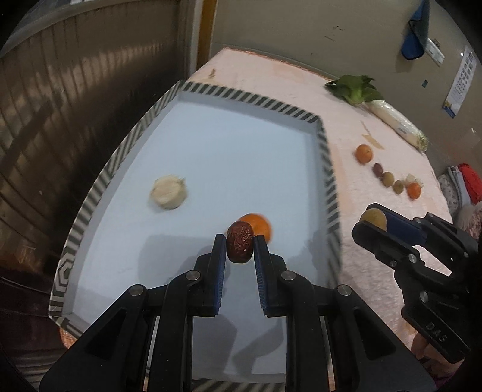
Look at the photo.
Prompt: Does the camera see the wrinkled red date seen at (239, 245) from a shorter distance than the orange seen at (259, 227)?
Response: Yes

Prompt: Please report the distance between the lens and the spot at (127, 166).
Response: 0.176 metres

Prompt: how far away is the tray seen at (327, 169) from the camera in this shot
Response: 0.201 metres

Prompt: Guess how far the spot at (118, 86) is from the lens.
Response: 0.273 metres

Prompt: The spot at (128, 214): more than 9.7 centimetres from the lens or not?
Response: Yes

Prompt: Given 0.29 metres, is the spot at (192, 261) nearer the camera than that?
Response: Yes

